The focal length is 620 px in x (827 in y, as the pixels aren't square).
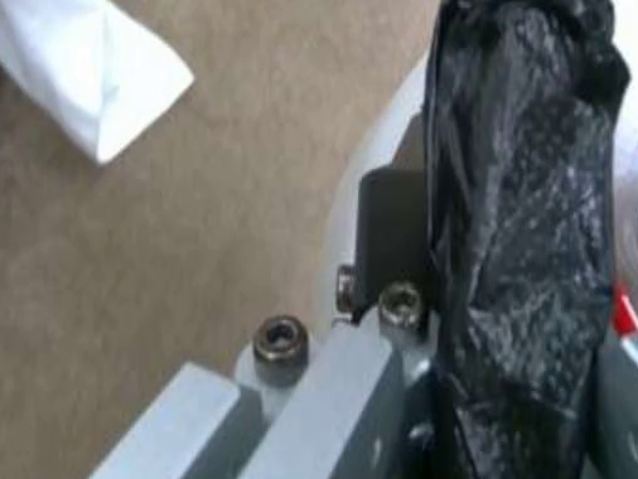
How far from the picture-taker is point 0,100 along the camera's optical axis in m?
0.52

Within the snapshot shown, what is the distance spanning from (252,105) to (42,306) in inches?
8.58

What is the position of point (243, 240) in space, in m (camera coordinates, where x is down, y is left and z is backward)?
(-0.001, 0.063, -0.550)

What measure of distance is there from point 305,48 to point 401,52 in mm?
114

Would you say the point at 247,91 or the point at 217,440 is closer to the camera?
the point at 217,440

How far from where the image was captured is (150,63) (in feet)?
1.84

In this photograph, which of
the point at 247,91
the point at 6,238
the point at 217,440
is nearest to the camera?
the point at 217,440

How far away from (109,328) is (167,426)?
441mm

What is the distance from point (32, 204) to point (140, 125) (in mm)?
95

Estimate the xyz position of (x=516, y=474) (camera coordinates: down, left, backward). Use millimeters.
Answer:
(24, -27, -83)

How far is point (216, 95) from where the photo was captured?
579 mm

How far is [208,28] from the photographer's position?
596mm

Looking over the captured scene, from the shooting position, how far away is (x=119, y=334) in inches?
19.59

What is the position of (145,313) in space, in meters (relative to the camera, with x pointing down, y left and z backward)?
(0.042, 0.133, -0.508)

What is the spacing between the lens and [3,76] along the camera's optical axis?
521 mm

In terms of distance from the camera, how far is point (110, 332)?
0.50 metres

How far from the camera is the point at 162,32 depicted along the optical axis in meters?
0.58

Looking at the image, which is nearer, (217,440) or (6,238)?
(217,440)

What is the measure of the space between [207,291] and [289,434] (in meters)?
0.46

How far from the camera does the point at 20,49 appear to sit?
433 mm

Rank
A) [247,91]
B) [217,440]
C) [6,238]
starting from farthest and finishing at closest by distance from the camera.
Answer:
[247,91]
[6,238]
[217,440]

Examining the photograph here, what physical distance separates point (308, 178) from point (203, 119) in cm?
10.3
